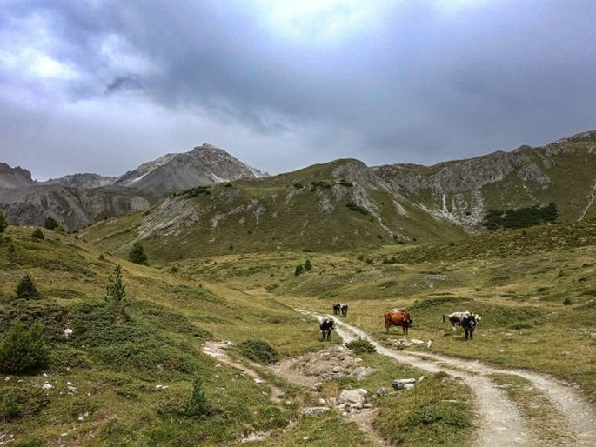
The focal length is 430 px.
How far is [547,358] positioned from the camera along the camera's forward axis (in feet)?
68.6

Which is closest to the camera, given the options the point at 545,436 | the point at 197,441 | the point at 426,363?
the point at 545,436

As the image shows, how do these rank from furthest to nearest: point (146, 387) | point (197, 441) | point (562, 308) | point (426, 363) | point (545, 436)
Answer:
1. point (562, 308)
2. point (426, 363)
3. point (146, 387)
4. point (197, 441)
5. point (545, 436)

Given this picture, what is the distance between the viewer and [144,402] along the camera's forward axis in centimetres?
1647

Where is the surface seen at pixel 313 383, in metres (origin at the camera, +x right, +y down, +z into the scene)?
(0.78, 8.02, 21.34)

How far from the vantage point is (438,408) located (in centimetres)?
1377

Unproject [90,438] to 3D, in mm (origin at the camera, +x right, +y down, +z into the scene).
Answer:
(-6603, 6866, 13617)

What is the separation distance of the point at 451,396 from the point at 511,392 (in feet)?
8.11

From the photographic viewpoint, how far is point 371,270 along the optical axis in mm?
78500

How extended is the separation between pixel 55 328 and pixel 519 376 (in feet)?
71.0

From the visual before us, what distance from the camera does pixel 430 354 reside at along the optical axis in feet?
85.5

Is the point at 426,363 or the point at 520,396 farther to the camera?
the point at 426,363

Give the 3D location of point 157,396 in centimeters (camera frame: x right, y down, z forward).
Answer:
(-567, 694, 1717)

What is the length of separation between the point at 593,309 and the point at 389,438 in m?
30.5

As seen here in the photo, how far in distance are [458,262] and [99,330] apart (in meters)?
69.3

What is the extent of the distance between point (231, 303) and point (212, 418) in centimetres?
3114

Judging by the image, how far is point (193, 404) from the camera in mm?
15320

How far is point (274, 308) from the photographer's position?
51406 millimetres

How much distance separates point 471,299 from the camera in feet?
141

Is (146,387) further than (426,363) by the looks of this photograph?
No

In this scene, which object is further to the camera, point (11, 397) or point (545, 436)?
point (11, 397)

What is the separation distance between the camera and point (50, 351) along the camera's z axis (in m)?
18.8

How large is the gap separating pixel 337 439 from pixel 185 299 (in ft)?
101
